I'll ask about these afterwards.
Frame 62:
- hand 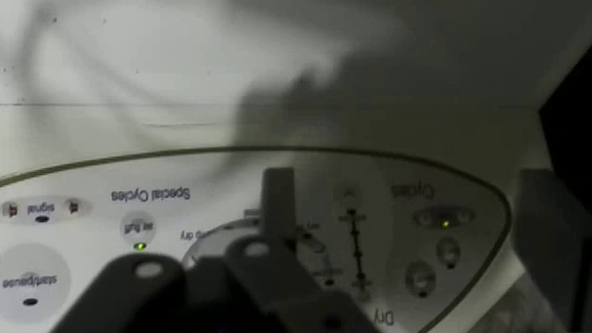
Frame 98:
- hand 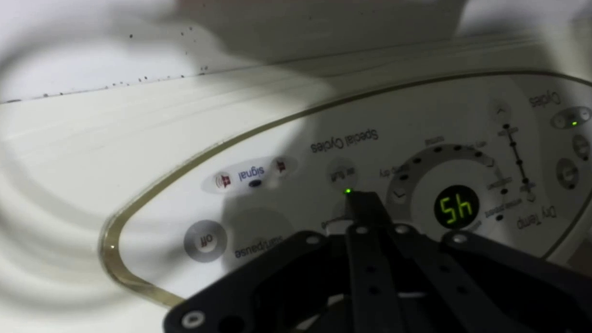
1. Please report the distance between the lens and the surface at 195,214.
16.5 centimetres.
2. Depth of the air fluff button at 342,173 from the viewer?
19.1 centimetres.
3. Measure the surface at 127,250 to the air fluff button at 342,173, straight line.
11.0 centimetres.
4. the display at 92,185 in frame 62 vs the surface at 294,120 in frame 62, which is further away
The surface at 294,120 in frame 62.
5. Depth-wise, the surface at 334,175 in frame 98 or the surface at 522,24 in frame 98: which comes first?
The surface at 334,175 in frame 98.
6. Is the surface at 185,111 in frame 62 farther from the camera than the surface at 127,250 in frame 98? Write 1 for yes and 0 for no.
1
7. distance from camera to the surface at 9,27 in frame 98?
13.1 centimetres.
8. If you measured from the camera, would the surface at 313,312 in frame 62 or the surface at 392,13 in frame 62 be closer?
The surface at 313,312 in frame 62.
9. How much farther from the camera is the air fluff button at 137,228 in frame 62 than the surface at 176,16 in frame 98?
20.5 centimetres.
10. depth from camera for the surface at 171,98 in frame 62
38.0 centimetres.
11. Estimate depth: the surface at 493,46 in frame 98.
24.7 centimetres.
